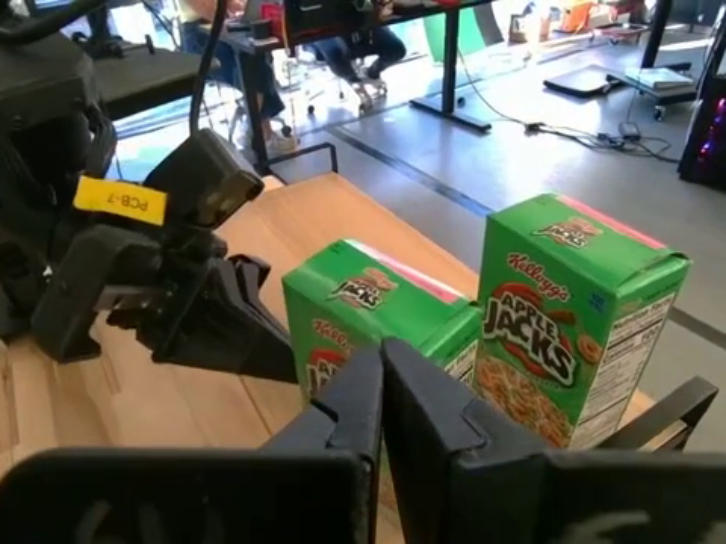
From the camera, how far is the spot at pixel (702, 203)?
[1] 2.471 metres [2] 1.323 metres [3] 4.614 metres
1
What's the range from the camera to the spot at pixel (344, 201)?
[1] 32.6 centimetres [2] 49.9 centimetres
2
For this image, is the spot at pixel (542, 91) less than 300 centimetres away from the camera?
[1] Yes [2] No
2
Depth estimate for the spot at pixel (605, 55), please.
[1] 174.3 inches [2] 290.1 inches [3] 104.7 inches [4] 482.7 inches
1
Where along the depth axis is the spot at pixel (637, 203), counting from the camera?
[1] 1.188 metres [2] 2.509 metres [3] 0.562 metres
2
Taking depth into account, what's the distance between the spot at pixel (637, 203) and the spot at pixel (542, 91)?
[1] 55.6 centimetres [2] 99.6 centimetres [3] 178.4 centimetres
3
